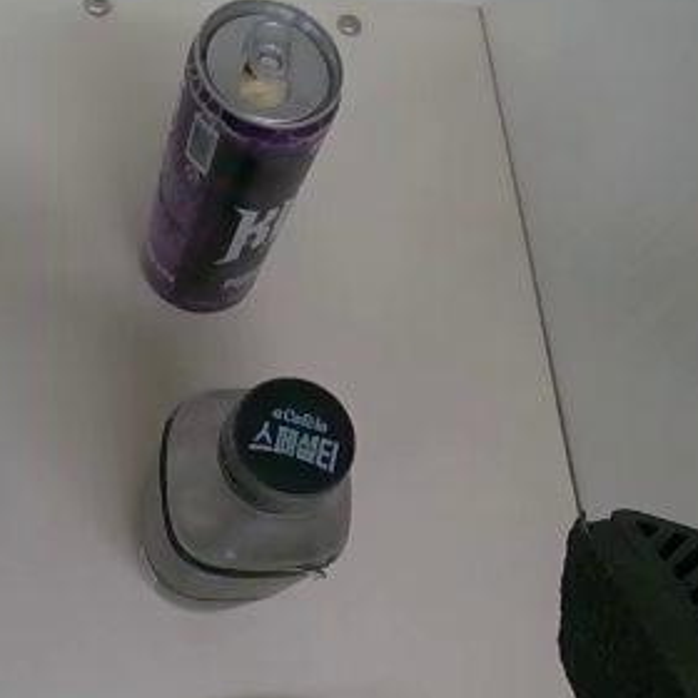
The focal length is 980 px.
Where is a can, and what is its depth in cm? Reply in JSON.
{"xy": [260, 93], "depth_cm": 34.6}
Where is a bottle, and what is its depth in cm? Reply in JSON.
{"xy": [250, 492], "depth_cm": 29.9}
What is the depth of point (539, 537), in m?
0.50
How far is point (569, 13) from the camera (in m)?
0.50
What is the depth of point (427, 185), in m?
0.54
